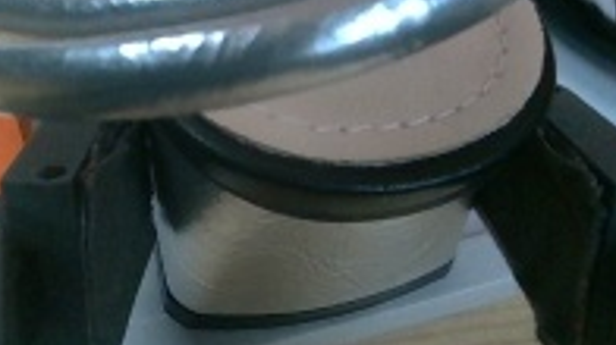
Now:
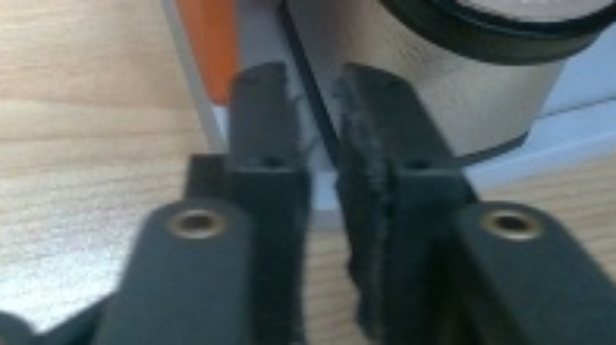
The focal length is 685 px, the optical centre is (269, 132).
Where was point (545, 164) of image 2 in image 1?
[477, 299]
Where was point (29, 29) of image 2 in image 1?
out of view
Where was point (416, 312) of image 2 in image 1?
on the gripper
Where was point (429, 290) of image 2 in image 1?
on the gripper
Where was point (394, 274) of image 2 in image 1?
on the gripper
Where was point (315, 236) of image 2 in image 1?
out of view
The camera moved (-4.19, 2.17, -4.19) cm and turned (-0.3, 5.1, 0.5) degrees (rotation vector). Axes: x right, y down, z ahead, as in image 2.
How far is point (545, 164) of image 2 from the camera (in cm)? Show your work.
Same point in image 1: (477, 299)
Lens distortion: small
Without the rotation = (477, 299) rotated by (0.3, -5.1, -0.5) degrees = (413, 290)
Parallax in x = 413 - 545 = -132 px
Pixels from centre = 413 - 269 = 144 px
Depth = (focal length * move right - pixels from centre * move ahead) / parallax = (685 * (-4.19) - 144 * (-4.19)) / (-132) = (-2870.15 - (-603.36)) / (-132) = -2266.79 / (-132) = 17.2 cm
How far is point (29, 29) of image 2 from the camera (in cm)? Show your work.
Same point in image 1: out of view, so can't triangulate
Estimated depth ~ 17.0 cm
